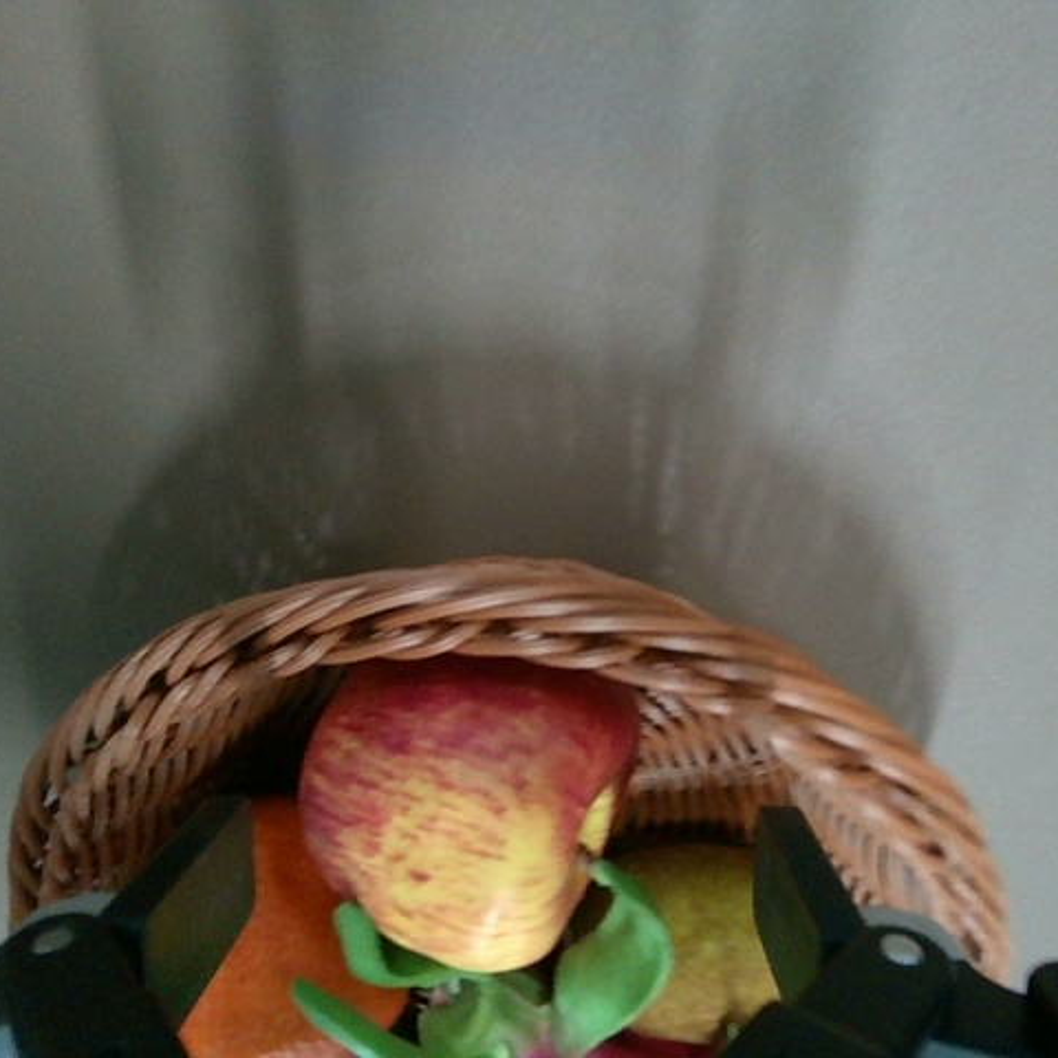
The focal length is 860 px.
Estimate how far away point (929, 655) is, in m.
0.232
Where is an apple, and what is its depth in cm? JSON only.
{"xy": [466, 807], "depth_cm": 15.9}
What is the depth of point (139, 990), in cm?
9.1
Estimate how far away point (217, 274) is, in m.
0.193
